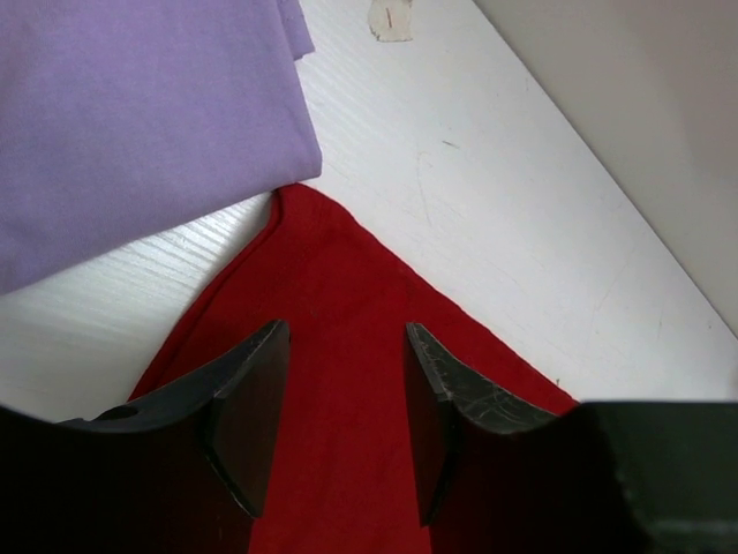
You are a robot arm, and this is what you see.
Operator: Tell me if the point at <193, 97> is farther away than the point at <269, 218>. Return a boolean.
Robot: False
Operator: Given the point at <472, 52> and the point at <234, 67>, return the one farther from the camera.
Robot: point at <472, 52>
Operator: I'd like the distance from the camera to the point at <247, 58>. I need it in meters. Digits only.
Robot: 0.159
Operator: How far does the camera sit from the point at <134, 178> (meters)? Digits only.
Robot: 0.144
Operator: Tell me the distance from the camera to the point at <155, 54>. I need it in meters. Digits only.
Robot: 0.142
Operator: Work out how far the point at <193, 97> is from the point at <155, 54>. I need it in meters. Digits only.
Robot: 0.016
